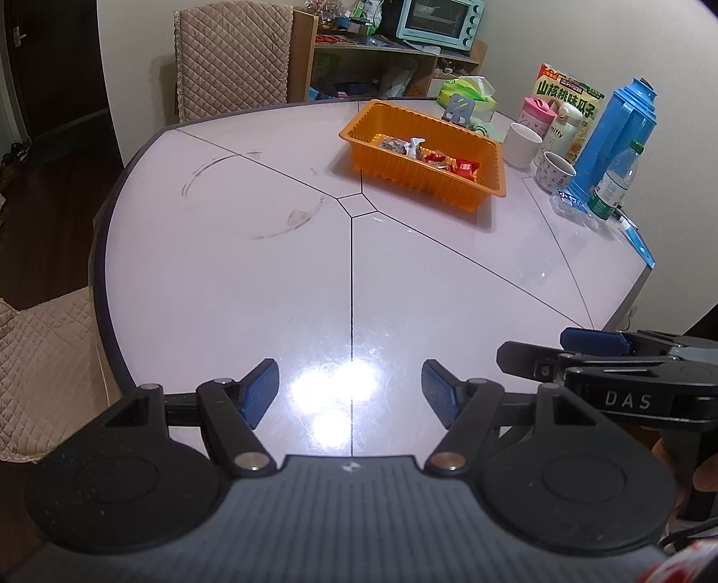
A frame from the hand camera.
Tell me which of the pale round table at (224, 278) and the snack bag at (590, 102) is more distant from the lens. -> the snack bag
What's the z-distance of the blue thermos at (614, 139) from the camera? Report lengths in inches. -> 19.9 in
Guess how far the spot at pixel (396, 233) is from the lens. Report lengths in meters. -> 0.470 m
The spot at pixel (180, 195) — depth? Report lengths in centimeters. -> 45.2 cm
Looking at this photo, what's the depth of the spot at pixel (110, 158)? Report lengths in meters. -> 1.647 m
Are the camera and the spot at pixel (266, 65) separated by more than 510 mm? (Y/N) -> Y
